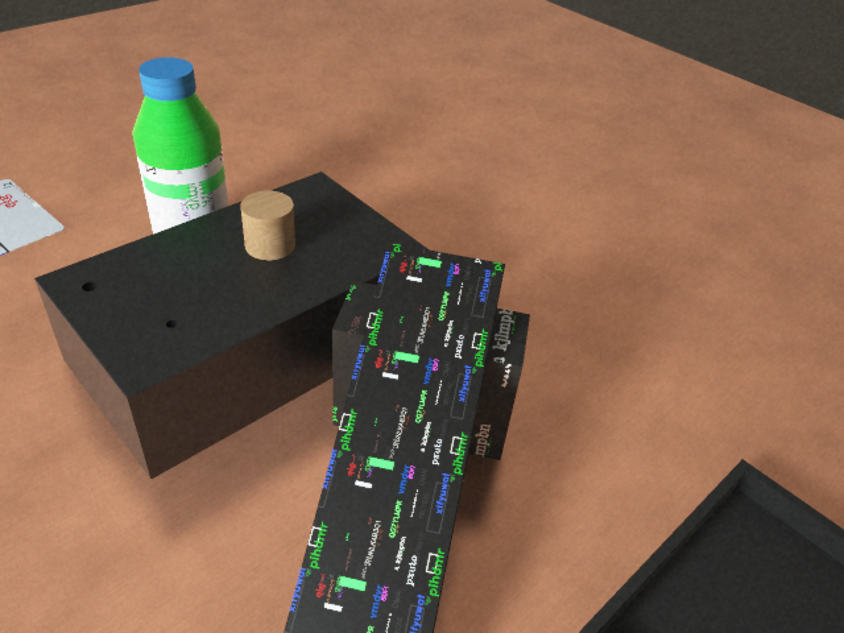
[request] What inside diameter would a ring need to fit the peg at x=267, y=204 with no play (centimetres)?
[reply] 2.8
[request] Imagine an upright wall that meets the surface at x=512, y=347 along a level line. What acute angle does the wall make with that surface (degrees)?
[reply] 90
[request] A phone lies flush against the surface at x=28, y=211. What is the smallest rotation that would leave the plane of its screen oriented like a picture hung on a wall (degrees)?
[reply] 90
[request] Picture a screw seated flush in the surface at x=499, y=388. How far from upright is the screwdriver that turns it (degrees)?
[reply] 90
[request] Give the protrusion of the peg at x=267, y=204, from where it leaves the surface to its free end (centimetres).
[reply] 2.7
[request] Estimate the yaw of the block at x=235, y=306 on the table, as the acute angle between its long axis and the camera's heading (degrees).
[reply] 44
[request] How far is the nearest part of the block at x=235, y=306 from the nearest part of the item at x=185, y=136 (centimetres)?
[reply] 2.6
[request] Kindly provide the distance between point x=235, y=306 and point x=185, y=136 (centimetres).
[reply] 12.2
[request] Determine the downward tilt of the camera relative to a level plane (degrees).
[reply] 42
